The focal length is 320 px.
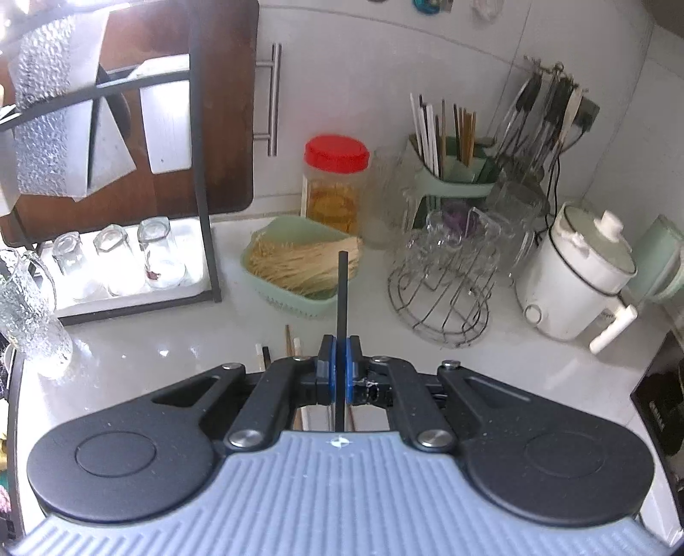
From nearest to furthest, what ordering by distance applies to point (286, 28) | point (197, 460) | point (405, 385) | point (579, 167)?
point (197, 460) → point (405, 385) → point (286, 28) → point (579, 167)

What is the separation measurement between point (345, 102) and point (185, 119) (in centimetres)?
26.9

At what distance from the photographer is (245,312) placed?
1.321ft

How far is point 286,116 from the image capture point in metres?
0.420

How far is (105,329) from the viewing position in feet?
1.091

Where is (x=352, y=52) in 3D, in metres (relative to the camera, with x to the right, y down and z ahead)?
(0.016, -0.306, 0.378)

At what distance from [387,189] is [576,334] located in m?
0.416

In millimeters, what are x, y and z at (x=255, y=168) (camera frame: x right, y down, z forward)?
(-135, -158, 472)

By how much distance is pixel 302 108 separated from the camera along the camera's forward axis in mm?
420

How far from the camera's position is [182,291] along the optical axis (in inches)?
14.97

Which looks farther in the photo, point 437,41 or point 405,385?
point 437,41

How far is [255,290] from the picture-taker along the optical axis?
1.415 ft

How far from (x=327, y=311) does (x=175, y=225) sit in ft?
0.937

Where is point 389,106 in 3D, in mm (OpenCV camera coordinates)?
(76, -258, 459)

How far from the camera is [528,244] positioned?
452mm

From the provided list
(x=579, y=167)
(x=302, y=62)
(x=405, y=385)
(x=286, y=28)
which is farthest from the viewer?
(x=579, y=167)

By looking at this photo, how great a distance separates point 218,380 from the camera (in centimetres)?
8.4

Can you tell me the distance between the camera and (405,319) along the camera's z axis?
43.9 centimetres

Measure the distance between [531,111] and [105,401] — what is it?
0.804m

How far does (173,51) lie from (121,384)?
1.297 feet

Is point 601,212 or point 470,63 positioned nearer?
point 470,63

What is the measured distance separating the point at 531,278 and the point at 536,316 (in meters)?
0.067

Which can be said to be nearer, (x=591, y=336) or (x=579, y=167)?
(x=591, y=336)
